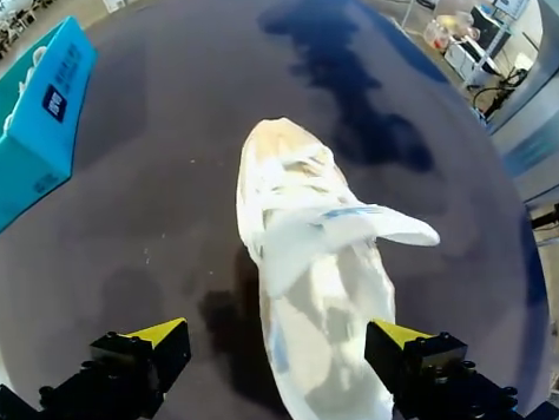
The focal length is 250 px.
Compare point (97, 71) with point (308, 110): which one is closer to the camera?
It looks like point (308, 110) is nearer.
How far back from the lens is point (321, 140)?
It's 0.280 metres away.
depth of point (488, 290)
Estimated at 0.222 metres.
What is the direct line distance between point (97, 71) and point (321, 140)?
It comes to 0.469 metres.
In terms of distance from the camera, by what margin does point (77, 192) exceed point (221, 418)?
Close to 0.078 metres.
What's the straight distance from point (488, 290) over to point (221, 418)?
roughly 0.350 metres
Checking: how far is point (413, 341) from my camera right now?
Looks like 0.068 metres.
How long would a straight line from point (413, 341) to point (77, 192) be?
The distance is about 0.387 metres.
